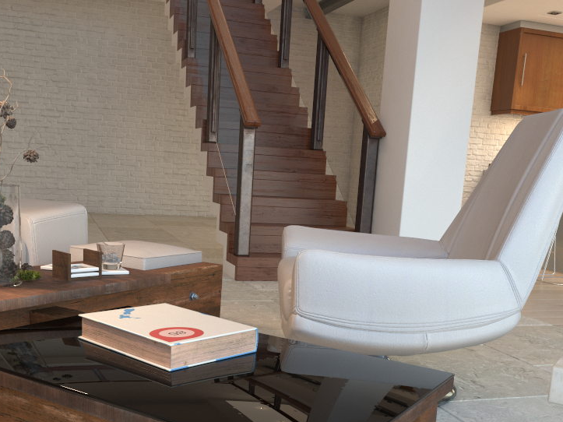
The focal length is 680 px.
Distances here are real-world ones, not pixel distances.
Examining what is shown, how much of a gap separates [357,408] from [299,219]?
402 cm

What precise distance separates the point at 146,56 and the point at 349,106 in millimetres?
5156

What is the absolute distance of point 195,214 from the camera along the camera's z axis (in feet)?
32.8

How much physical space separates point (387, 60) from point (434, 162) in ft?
2.63

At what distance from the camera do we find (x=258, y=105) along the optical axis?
604 centimetres

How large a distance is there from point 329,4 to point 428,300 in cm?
827

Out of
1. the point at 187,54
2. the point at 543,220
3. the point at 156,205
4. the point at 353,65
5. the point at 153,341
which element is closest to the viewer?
the point at 153,341

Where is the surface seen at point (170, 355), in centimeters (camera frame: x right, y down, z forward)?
(-22, 28, 132)

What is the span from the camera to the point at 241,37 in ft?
22.9

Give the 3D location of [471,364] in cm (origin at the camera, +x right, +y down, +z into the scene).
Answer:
(79, 64, 278)

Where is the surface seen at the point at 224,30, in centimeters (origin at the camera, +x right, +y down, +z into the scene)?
(-42, -132, 527)

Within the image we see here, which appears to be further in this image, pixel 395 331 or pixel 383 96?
pixel 383 96

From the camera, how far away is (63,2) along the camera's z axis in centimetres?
925

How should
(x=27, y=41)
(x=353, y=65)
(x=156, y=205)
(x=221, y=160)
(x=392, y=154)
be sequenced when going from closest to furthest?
(x=392, y=154) → (x=221, y=160) → (x=27, y=41) → (x=156, y=205) → (x=353, y=65)

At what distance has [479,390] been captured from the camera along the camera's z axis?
243cm

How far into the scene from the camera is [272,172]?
5.34 m

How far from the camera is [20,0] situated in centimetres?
908

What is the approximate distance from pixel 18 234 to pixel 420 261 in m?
1.13

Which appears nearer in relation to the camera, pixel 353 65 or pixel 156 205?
pixel 156 205

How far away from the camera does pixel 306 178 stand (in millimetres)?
5436

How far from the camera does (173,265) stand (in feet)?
8.65

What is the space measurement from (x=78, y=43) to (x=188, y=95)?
381 cm

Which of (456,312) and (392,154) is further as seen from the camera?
(392,154)
